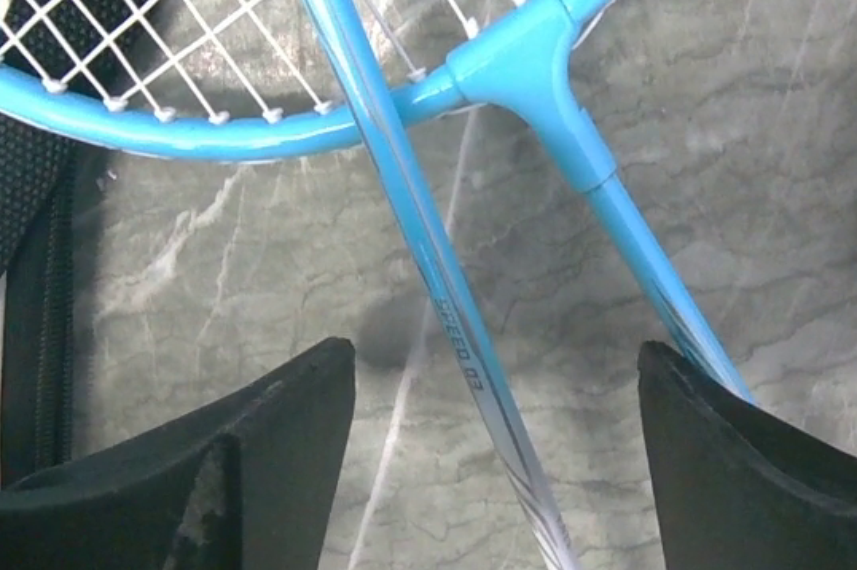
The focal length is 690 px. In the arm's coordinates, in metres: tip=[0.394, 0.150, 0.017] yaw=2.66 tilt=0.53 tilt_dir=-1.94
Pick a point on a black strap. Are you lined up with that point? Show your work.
Black strap: at (2, 160)
Spot straight below the gripper: (492, 354)
Error right in the image ~ -0.092 m
Error up in the image ~ 0.043 m
Image right, in the arm's axes = (cos(yaw), sin(yaw)) = (cos(2.66), sin(2.66)) = (-0.886, 0.463)
Image up, in the arm's axes = (-sin(yaw), cos(yaw)) = (-0.463, -0.886)
Move = error right * image right + error up * image up = -0.092 * (-0.886, 0.463) + 0.043 * (-0.463, -0.886) = (0.062, -0.081) m
Target = tip + move = (0.394, 0.150) + (0.062, -0.081) = (0.456, 0.069) m
Length of the move = sqrt(0.062**2 + (-0.081)**2) = 0.102 m
Lined up (within 0.02 m)? 0.102 >= 0.02, so no
